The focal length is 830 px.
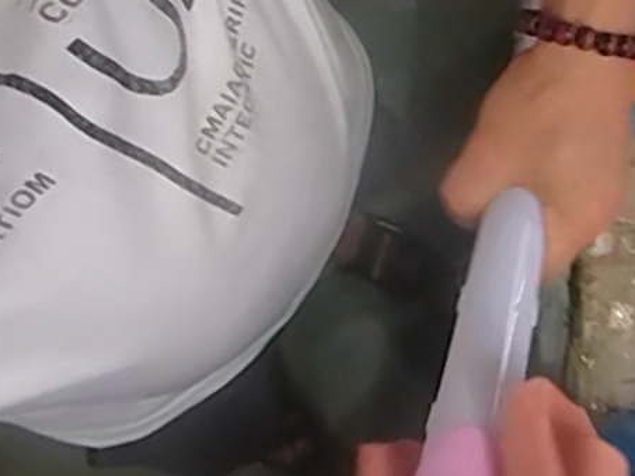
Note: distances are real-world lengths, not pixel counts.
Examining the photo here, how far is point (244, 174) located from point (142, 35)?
0.079 metres

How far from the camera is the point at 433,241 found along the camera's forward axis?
1.236 meters

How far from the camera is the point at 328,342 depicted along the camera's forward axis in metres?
1.245

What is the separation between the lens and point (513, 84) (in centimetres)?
32.4

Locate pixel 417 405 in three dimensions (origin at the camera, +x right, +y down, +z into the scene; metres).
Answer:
(0.147, 0.230, 1.171)

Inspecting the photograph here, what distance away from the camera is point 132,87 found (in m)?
0.285

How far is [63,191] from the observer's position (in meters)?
0.295

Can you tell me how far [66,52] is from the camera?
0.258 metres

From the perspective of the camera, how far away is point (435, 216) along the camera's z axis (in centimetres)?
124.9

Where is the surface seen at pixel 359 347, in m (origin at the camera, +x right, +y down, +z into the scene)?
(0.070, 0.156, 1.226)

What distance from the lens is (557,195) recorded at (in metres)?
0.328

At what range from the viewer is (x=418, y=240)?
1.238 m

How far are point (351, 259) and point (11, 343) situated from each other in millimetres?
942

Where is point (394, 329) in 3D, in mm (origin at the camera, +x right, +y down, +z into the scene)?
(120, 130, 1211)
